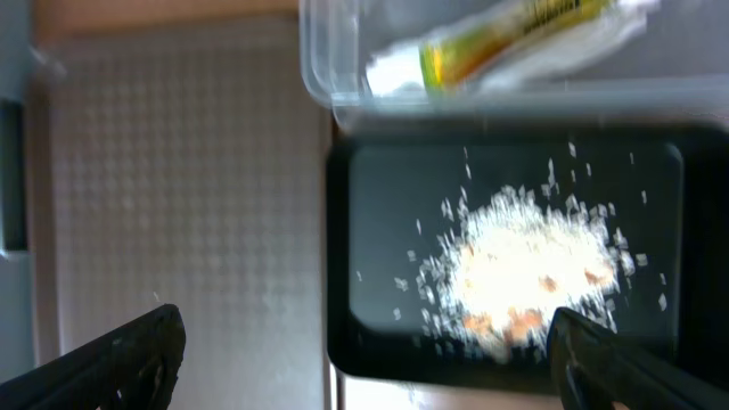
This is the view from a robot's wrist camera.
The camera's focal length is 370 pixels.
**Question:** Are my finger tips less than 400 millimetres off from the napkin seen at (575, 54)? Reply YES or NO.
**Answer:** YES

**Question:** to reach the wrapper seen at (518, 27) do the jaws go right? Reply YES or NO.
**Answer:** YES

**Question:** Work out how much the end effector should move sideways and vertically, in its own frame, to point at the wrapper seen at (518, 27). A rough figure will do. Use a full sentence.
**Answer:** In gripper coordinates, pointing the fingers straight at the wrapper seen at (518, 27) calls for a shift of 10 centimetres right and 8 centimetres up.

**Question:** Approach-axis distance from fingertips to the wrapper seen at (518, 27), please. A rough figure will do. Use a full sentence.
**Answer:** The wrapper seen at (518, 27) lies ahead of the gripper tips, along the gripper axis, by 20 centimetres.

